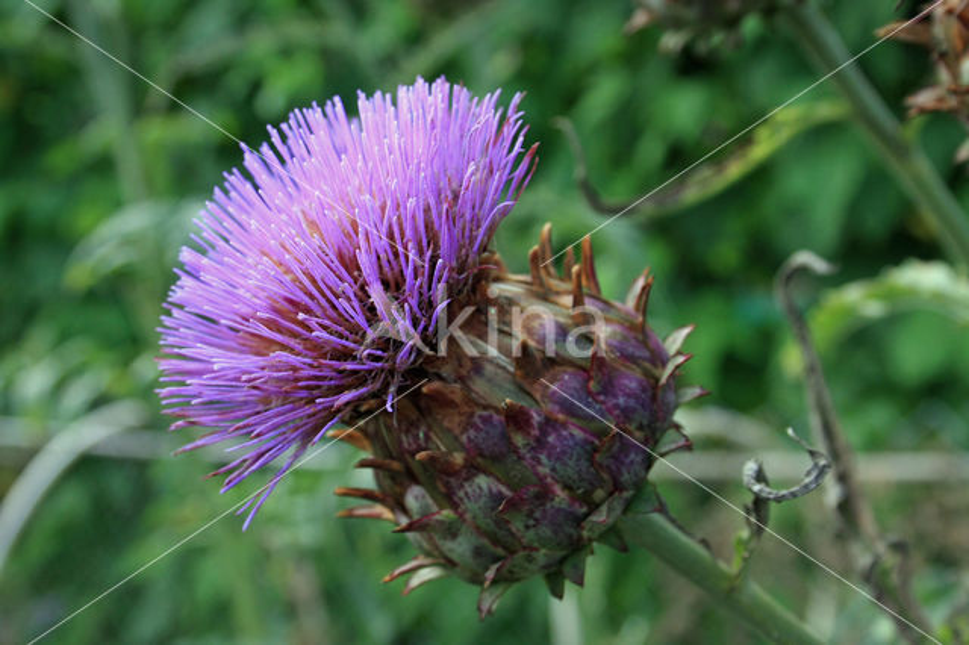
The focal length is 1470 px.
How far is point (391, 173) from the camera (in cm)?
19.5
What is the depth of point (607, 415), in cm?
18.9
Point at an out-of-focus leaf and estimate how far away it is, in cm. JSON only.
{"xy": [712, 171], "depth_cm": 24.0}
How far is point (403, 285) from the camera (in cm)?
19.5
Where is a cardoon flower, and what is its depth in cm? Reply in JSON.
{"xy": [420, 338], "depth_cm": 19.1}
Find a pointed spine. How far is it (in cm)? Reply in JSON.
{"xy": [589, 267], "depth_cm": 20.2}
